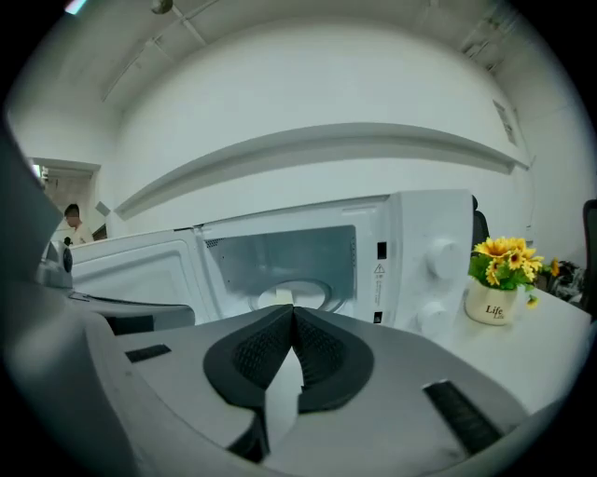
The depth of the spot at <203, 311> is 25 cm.
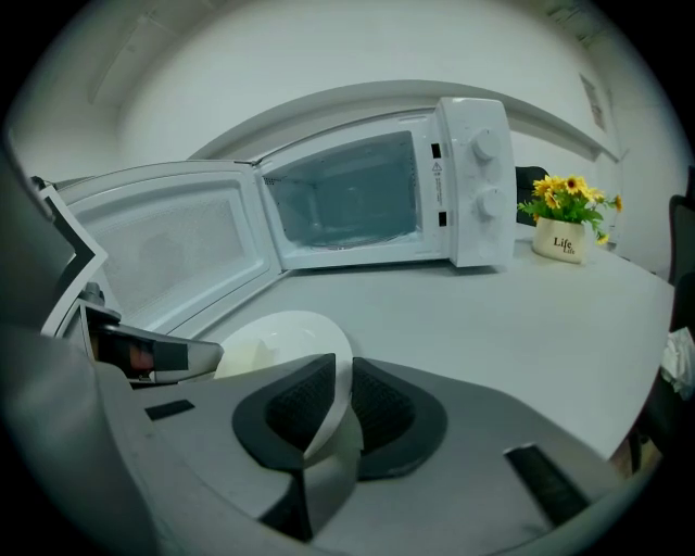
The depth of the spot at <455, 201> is 19 cm.
